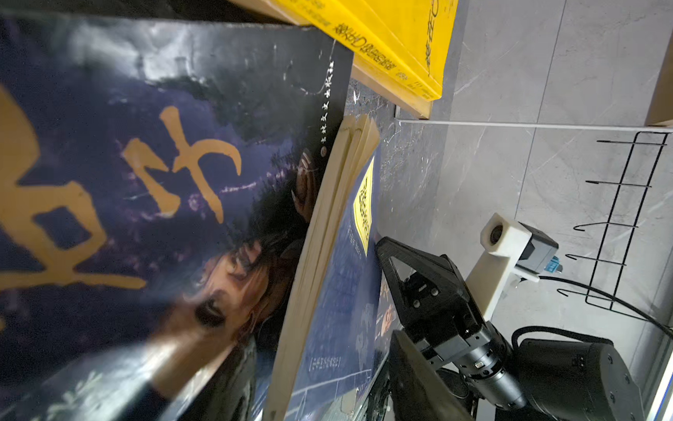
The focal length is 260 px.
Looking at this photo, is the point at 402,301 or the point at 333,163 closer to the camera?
the point at 333,163

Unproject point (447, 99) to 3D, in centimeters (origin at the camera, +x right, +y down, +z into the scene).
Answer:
(24.1, -22.8, 57.1)

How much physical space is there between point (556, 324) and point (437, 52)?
2.372 ft

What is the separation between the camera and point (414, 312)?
0.256 metres

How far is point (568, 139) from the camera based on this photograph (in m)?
0.584

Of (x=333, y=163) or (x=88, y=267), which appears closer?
(x=88, y=267)

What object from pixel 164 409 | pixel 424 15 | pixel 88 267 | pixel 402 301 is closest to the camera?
pixel 88 267

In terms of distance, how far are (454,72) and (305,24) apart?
0.606 metres

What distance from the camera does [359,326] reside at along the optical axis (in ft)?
0.643

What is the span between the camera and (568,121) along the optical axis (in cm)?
58.3

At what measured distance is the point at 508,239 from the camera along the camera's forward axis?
23.0cm

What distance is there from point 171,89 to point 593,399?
31.5cm

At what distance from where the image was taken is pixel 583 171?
1.897 ft

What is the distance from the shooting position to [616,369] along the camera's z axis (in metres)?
0.214

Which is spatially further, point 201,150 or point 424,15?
point 424,15

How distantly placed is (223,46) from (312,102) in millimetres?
42

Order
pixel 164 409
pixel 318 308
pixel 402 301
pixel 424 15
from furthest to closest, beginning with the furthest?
pixel 402 301 → pixel 424 15 → pixel 318 308 → pixel 164 409

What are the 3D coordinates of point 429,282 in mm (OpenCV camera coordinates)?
(90, 66, 260)

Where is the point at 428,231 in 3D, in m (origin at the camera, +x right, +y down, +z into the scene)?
(0.235, 0.049, 0.679)

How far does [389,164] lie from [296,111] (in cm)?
22.5

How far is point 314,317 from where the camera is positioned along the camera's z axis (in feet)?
0.351

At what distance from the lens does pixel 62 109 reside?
0.049 meters

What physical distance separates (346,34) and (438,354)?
24.7 centimetres
